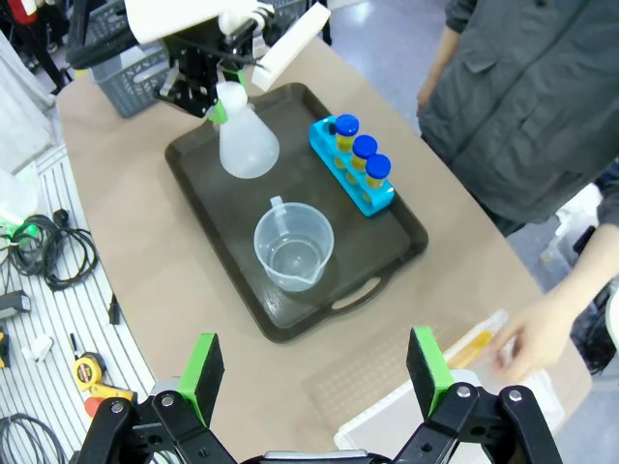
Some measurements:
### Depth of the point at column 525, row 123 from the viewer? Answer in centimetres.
45.5 centimeters

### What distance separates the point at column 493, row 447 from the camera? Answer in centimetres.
8.8 centimeters

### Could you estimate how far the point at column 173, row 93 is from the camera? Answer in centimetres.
27.2 centimeters

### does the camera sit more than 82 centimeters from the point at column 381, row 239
no

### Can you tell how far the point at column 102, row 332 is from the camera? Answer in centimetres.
61.1 centimeters

